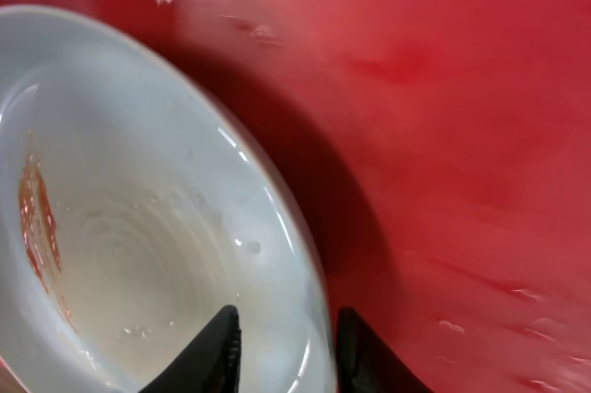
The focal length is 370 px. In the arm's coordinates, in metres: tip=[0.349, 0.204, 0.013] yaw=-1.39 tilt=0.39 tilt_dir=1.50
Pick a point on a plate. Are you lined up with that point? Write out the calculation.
Plate: at (133, 212)
Spot straight below the gripper: (302, 298)
Gap right in the image ≈ -0.063 m
Gap up in the image ≈ 0.015 m
Image right, in the arm's axes = (cos(yaw), sin(yaw)) = (cos(-1.39), sin(-1.39)) = (0.180, -0.984)
Image up, in the arm's axes = (-sin(yaw), cos(yaw)) = (0.984, 0.180)
Move = gap right · image right + gap up · image up = -0.063 · (0.180, -0.984) + 0.015 · (0.984, 0.180) = (0.003, 0.065) m
Target = tip + move = (0.349, 0.204) + (0.003, 0.065) = (0.352, 0.269) m
Length of the move = √(0.003² + 0.065²) = 0.065 m
Lined up (within 0.02 m)? 0.065 ≥ 0.02, so no
